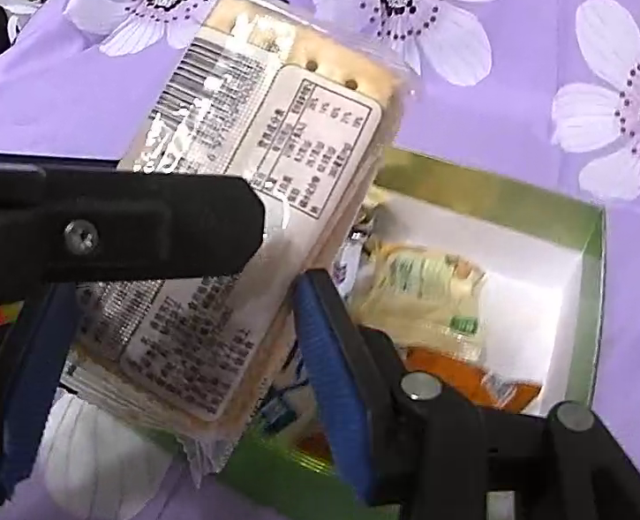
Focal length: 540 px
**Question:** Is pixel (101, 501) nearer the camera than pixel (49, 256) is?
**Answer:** no

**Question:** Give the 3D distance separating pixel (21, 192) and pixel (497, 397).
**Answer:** 8.4 in

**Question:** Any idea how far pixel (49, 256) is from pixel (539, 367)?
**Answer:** 11.2 in

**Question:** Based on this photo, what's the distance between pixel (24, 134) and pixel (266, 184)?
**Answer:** 14.8 in

